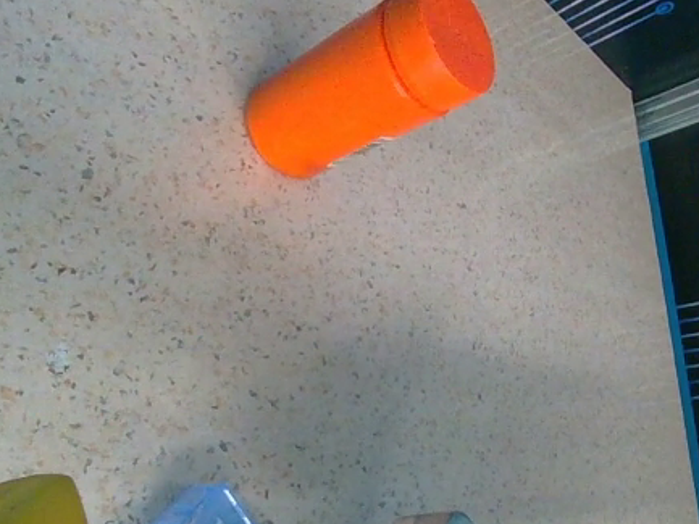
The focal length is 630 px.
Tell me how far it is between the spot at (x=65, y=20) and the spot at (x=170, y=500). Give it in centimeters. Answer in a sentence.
Taking depth into account, the spot at (x=65, y=20) and the spot at (x=170, y=500) are 18.9 centimeters apart.
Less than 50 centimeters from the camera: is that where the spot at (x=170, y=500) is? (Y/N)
Y
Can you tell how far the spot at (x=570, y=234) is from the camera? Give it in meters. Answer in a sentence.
The depth of the spot at (x=570, y=234) is 0.547 meters.
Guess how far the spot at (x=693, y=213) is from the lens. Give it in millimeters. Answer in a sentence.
The estimated depth of the spot at (x=693, y=213) from the camera is 755 millimeters.
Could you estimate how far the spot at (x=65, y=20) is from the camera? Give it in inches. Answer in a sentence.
The spot at (x=65, y=20) has a depth from the camera of 9.9 inches.
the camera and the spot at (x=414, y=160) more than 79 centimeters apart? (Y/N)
N
